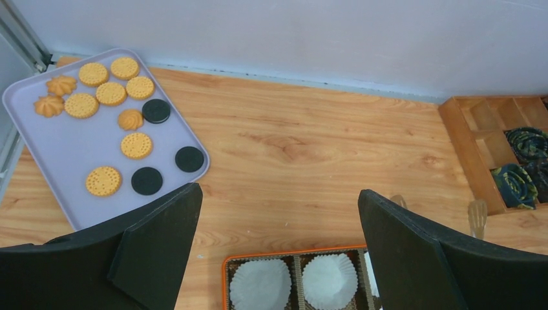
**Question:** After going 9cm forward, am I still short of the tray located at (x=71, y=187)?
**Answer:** yep

